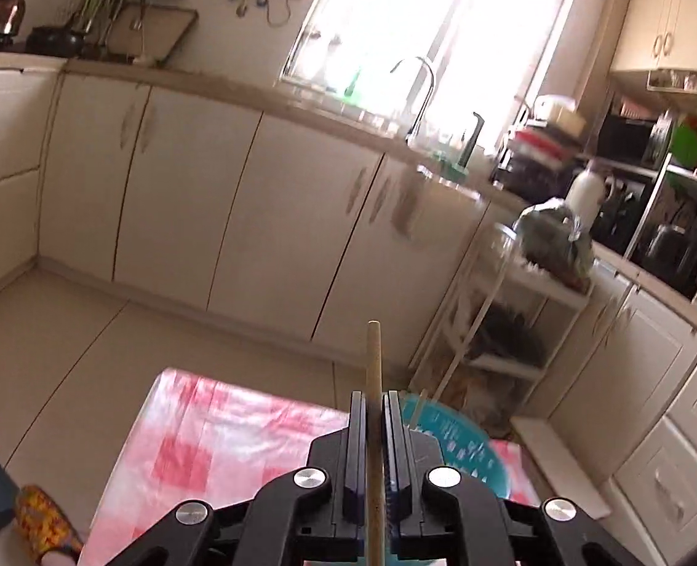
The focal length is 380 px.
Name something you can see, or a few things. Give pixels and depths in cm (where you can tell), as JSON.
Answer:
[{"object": "teal cut-out basket", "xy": [463, 451], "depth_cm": 28.4}, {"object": "wooden chopstick", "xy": [373, 552]}]

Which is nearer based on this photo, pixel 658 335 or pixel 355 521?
pixel 355 521

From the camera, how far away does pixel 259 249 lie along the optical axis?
3.741 ft

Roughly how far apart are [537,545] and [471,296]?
109.4cm

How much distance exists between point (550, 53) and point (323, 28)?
3.556 ft

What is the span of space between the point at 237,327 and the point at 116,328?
0.42m

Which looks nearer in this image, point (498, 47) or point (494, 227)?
point (494, 227)

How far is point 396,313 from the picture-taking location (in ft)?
4.13

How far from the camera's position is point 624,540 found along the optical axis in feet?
1.91

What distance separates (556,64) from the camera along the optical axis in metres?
1.41

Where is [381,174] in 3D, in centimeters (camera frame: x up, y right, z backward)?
(31.9, 9.3, -107.8)

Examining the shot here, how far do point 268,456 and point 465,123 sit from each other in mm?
1651

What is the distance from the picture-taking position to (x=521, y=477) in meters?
0.47

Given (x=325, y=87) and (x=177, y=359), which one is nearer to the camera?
(x=177, y=359)

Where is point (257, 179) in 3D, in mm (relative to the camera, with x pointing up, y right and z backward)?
(303, -265, -1055)

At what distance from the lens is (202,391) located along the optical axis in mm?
414

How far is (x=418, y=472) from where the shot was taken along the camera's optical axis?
0.268 ft

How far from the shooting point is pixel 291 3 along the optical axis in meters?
1.27
